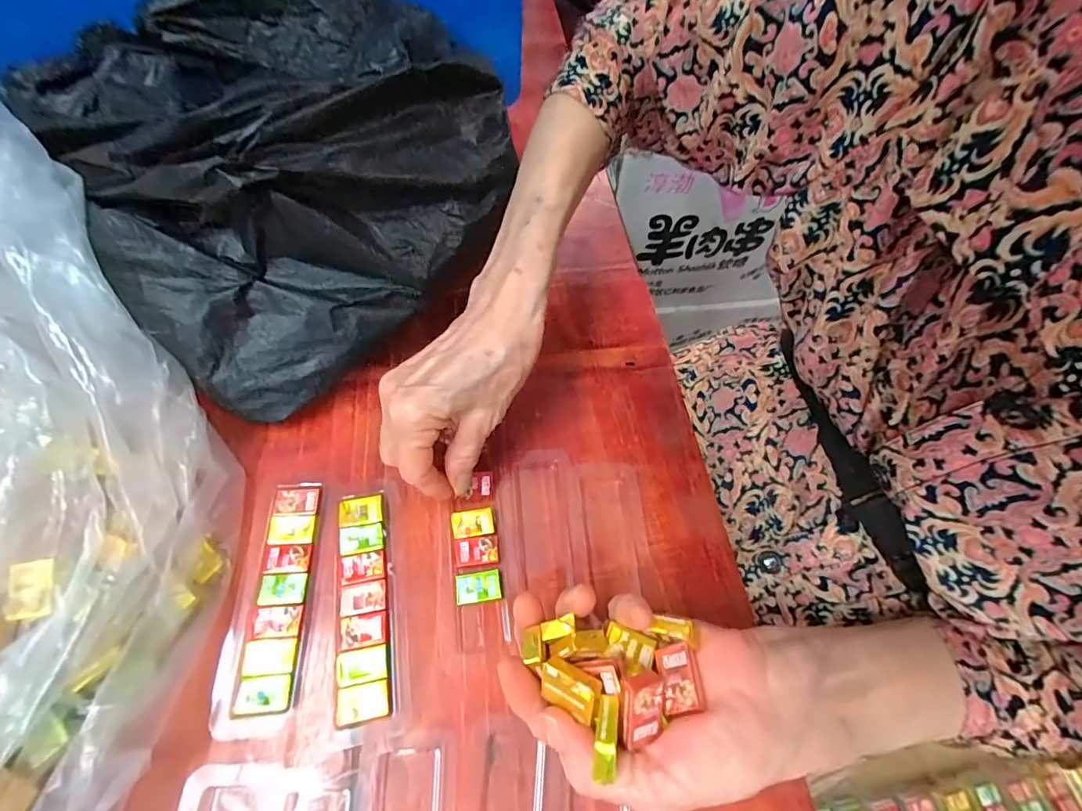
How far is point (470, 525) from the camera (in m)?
0.294
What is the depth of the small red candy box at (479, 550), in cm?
29.0
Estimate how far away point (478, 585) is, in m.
0.277
